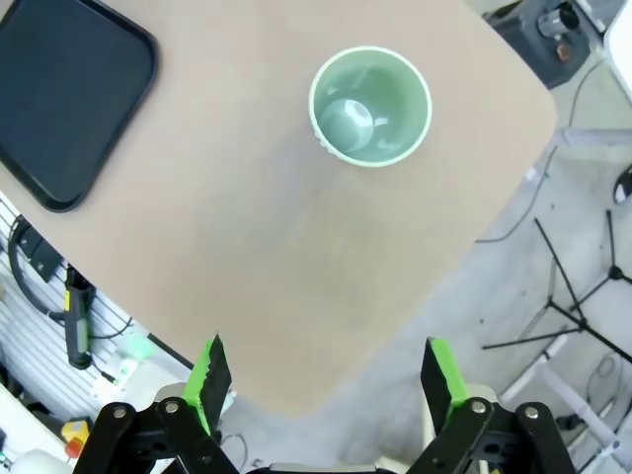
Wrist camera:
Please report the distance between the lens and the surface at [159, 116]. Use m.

Looks like 0.377 metres.

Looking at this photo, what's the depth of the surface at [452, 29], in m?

The depth is 0.362 metres.

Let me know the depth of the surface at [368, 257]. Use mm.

About 431 millimetres from the camera.

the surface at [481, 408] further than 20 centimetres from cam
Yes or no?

no

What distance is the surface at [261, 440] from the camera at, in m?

Around 1.576 metres.

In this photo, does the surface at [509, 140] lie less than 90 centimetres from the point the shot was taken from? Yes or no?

yes

